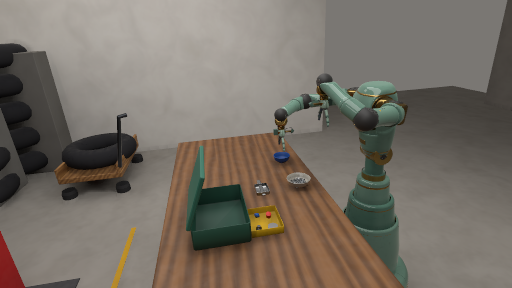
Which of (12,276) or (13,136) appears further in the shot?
(13,136)

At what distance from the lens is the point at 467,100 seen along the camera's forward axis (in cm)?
573.4

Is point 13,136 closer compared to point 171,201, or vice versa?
point 171,201

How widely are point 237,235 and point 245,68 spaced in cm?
327.4

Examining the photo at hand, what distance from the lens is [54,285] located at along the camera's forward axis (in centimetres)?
194.5

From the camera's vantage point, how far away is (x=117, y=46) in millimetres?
3628

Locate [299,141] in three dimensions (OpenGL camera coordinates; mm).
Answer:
(611, 35, -4168)

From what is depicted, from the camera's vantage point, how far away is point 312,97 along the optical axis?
163.8 centimetres

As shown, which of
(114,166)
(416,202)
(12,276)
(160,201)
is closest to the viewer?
(12,276)

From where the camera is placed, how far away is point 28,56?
10.430ft

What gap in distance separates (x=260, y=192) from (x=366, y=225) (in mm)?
656

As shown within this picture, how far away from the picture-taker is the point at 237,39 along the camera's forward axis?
384.8 centimetres

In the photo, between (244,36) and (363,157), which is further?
(244,36)

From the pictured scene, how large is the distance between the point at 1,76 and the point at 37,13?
0.836 meters

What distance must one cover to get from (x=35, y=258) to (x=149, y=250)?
33.26 inches

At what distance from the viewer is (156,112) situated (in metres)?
3.987

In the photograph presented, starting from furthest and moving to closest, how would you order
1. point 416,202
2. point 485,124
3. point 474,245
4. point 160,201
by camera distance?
point 485,124
point 160,201
point 416,202
point 474,245

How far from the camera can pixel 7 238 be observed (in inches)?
96.59

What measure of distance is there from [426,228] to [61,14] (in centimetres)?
429.5

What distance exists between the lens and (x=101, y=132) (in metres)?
3.949

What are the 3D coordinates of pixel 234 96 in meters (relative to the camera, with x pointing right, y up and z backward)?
(-0.297, 0.656, -4.100)

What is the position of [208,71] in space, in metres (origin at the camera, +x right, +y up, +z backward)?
(-0.628, 0.958, -3.922)

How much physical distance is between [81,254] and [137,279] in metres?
0.586
